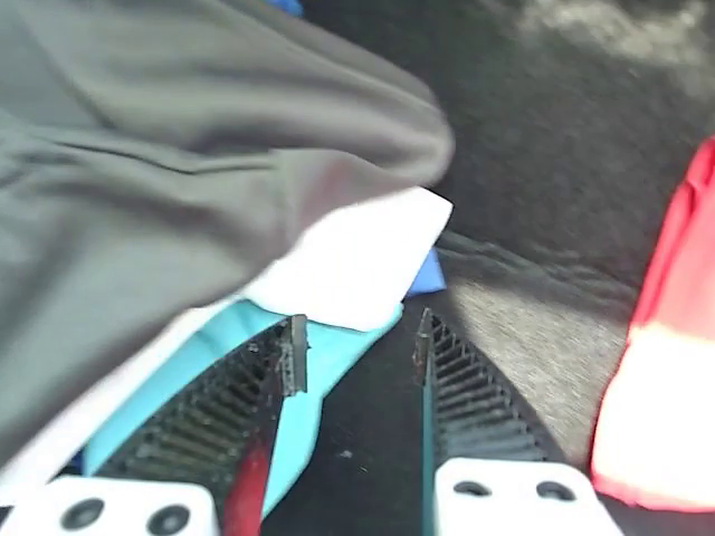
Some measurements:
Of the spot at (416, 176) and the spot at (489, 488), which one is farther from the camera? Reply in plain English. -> Between the spot at (489, 488) and the spot at (416, 176), the more distant from the lens is the spot at (416, 176).
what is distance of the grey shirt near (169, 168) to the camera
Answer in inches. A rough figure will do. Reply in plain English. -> The grey shirt near (169, 168) has a depth from the camera of 8 inches.
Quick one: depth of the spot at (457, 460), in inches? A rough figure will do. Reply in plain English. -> The camera depth at the spot at (457, 460) is 3 inches.
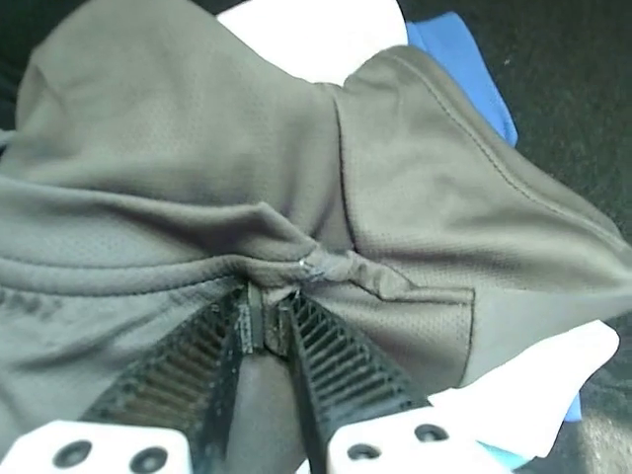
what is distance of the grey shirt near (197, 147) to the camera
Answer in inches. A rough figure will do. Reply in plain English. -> The grey shirt near (197, 147) has a depth from the camera of 6 inches.
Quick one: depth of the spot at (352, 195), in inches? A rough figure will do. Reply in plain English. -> The camera depth at the spot at (352, 195) is 7 inches.
